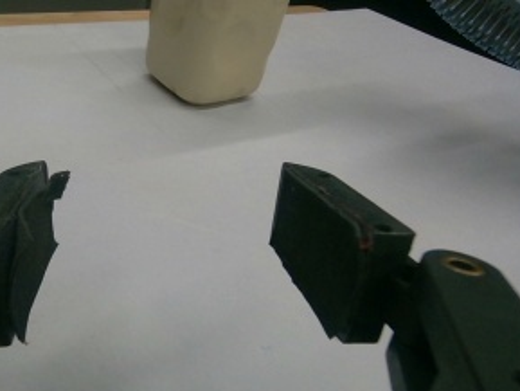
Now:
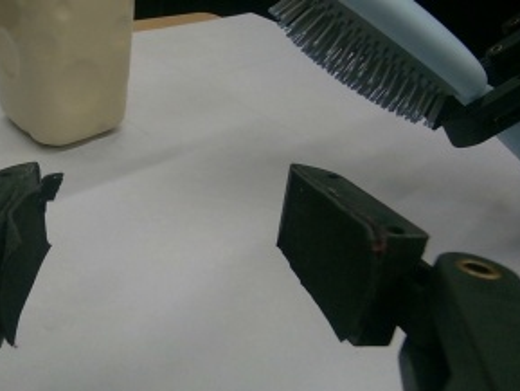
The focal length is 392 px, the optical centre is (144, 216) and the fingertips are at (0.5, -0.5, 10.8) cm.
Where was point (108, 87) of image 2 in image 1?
[257, 53]
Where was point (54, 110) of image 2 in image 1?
[207, 68]
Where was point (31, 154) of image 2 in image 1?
[174, 109]
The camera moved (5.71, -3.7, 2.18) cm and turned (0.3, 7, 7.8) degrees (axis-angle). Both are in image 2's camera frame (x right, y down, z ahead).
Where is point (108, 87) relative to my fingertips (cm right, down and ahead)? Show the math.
In image 1: (257, 53)
Lens distortion: small
With the camera's turn undone = (257, 53) rotated by (-0.3, -7, -7.8) degrees = (184, 49)
Shift in x = 184 − 108 = 76 px
Pixels from centre = 184 − 144 = 40 px
Depth = (focal length × move right − pixels from centre × move ahead) ÷ shift = (392 × 5.71 − 40 × 2.18) ÷ 76 = (2238.32 − 87.2) ÷ 76 = 2151.12 ÷ 76 = 28.3 cm
Right of the camera = (x − centre x) × depth ÷ focal length = (108 − 144) × 28.3 ÷ 392 = -2.6 cm
Down from the camera = (y − centre y) × depth ÷ focal length = (87 − 216) × 28.3 ÷ 392 = -9.3 cm
From the fingertips = (right, down, depth) − fingertips = (-2.6, -9.3, 28.3) − (0.5, -0.5, 10.8) = (-3.1, -8.8, 17.5) cm
Between the fingers? no
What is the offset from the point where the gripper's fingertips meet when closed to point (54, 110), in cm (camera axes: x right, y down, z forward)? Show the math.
In image 1: (207, 68)
Lens distortion: small
With the camera's turn undone = (207, 68) rotated by (-0.3, -7, -7.8) degrees = (138, 68)
Shift in x = 138 − 54 = 84 px
Pixels from centre = 138 − 144 = -6 px
Depth = (focal length × move right − pixels from centre × move ahead) ÷ shift = (392 × 5.71 − (-6) × 2.18) ÷ 84 = (2238.32 − (-13.08)) ÷ 84 = 2251.4 ÷ 84 = 26.8 cm
Right of the camera = (x − centre x) × depth ÷ focal length = (54 − 144) × 26.8 ÷ 392 = -6.2 cm
Down from the camera = (y − centre y) × depth ÷ focal length = (110 − 216) × 26.8 ÷ 392 = -7.2 cm
From the fingertips = (right, down, depth) − fingertips = (-6.2, -7.2, 26.8) − (0.5, -0.5, 10.8) = (-6.7, -6.7, 16.0) cm
Between the fingers? no
